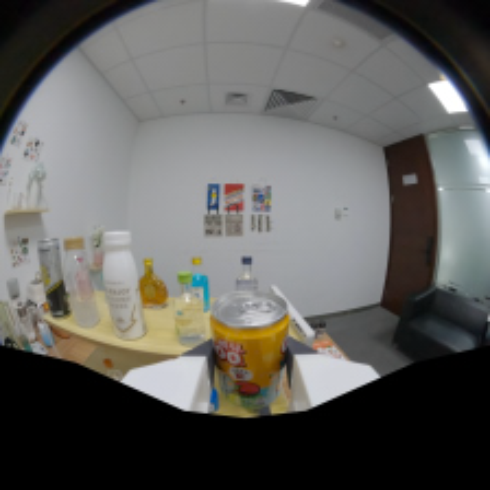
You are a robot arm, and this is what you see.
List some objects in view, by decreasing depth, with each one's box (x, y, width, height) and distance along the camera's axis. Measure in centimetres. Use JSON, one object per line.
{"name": "colorful wall poster", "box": [252, 186, 19, 26], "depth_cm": 201.7}
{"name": "colorful wall poster", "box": [225, 214, 18, 22], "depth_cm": 201.0}
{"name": "colorful wall poster", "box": [203, 214, 20, 22], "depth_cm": 198.8}
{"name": "colorful wall poster", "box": [225, 184, 20, 28], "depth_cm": 197.6}
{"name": "colorful wall poster", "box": [208, 184, 13, 30], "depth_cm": 194.8}
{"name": "clear plastic bottle", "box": [236, 256, 22, 35], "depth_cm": 32.3}
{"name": "blue liquid bottle", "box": [192, 256, 18, 57], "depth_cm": 31.7}
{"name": "amber glass bottle", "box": [140, 258, 28, 50], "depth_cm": 31.4}
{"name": "clear plastic bottle", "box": [103, 359, 19, 22], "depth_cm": 22.8}
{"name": "clear bottle with green cap", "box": [175, 271, 31, 75], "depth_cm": 21.5}
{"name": "white bottle", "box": [103, 232, 44, 107], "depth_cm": 19.6}

